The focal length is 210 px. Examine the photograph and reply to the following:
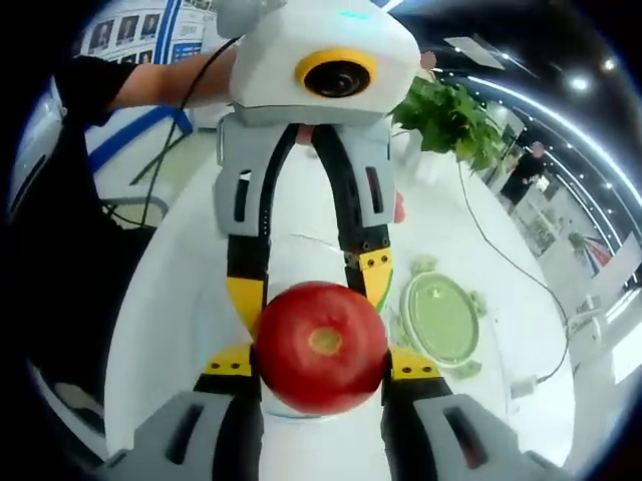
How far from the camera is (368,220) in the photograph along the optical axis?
116 millimetres

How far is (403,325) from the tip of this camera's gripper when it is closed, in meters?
0.157

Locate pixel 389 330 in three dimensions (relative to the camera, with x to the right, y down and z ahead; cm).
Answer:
(7.2, 10.3, 24.6)

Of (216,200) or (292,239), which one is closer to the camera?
(216,200)

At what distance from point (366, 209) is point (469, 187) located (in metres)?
0.902

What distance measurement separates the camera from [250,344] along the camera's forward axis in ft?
0.324

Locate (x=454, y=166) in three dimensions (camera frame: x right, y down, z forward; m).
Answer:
(0.620, -0.412, 0.888)

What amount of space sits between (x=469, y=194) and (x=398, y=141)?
14.32 inches

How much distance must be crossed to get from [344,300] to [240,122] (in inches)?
3.98

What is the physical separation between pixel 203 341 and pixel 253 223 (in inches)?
6.30

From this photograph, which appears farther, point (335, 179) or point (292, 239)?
point (292, 239)

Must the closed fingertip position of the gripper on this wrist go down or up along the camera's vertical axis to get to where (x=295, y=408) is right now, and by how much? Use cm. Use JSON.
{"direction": "down", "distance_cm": 2.2}

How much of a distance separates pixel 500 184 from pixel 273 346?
4630 millimetres

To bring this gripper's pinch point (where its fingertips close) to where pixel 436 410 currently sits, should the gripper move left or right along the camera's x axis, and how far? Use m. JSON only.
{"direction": "right", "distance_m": 0.022}

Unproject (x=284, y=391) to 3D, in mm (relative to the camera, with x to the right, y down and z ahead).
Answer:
(-22, 65, 78)

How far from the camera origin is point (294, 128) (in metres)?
0.103

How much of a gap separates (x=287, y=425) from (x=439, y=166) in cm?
69.5

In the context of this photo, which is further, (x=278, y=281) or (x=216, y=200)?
(x=278, y=281)

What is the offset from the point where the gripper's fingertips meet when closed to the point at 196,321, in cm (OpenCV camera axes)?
(-15.6, 2.2, 5.4)

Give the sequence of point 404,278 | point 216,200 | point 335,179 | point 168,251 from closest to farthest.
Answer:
point 216,200 → point 335,179 → point 168,251 → point 404,278

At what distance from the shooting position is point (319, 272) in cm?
27.1

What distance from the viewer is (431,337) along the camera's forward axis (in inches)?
9.87

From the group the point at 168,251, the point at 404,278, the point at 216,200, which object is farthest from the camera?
the point at 404,278

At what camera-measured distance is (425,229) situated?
413mm

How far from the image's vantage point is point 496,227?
1.938ft

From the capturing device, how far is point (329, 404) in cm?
7.5

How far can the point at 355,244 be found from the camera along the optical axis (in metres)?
0.117
